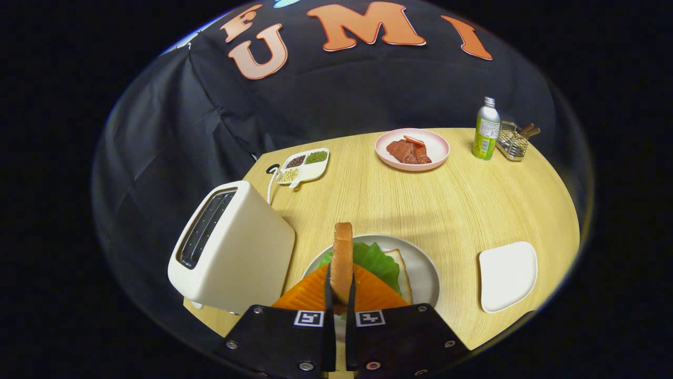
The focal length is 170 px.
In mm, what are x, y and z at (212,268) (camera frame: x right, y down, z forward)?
(-128, 82, 121)

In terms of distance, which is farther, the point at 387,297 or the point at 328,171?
the point at 328,171

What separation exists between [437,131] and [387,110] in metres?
0.20

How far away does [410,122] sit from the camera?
563mm

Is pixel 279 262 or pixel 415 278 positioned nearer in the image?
pixel 415 278

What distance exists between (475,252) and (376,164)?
0.33 metres

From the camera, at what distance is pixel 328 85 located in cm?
51.6

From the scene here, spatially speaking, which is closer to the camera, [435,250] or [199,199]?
[435,250]

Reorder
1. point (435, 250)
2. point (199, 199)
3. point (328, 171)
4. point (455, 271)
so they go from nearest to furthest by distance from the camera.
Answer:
point (455, 271) < point (435, 250) < point (328, 171) < point (199, 199)

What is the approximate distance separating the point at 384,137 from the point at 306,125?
0.38 meters

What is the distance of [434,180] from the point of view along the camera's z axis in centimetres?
34.1

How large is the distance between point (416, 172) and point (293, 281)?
14.37 inches

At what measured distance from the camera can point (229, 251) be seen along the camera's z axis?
0.15m

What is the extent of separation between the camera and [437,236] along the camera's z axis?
0.801 ft

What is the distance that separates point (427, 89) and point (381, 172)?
424mm

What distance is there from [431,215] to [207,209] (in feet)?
1.26

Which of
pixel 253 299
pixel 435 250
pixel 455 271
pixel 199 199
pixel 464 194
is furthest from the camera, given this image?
pixel 199 199

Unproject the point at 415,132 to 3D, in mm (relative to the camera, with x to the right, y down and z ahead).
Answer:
(233, -229, 466)

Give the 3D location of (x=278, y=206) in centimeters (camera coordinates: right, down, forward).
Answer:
(-14.9, 2.6, 39.4)

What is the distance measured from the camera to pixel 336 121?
641 mm

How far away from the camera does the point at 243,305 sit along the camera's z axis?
5.60 inches

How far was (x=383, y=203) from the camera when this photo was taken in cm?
32.9

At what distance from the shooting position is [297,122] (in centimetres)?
69.1
